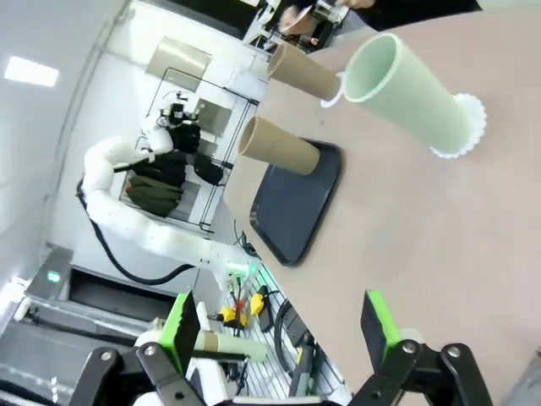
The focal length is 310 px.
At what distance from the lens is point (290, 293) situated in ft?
1.933

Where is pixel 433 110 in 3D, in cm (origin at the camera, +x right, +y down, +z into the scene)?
(17.2, -10.7, 28.3)

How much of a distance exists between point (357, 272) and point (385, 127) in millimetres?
242

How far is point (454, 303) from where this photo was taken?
0.284 metres

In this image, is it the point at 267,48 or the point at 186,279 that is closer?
the point at 267,48

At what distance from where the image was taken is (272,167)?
2.767 feet

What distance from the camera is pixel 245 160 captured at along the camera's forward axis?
1.112 metres

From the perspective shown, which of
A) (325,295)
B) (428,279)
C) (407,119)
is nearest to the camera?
(407,119)

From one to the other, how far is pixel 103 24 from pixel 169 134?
326.5 cm

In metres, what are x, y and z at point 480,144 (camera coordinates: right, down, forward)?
(0.251, -0.080, 0.302)

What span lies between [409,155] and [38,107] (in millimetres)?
3403

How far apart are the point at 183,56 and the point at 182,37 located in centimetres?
29.3

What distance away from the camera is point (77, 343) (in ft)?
8.707

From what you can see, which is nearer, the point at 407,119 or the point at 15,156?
the point at 407,119

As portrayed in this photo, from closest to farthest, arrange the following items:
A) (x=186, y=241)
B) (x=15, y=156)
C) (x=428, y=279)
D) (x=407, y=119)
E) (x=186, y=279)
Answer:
(x=407, y=119)
(x=428, y=279)
(x=186, y=241)
(x=15, y=156)
(x=186, y=279)

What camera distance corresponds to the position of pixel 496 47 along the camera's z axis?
29.1 cm

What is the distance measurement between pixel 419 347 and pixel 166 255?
1.009 m

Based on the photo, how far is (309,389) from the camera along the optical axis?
62.4 cm

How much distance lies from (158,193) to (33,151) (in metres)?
1.790

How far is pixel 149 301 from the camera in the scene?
514.8 cm

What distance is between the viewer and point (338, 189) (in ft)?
1.796

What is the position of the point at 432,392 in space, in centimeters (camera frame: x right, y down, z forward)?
(5.7, 6.4, 8.5)

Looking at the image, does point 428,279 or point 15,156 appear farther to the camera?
point 15,156
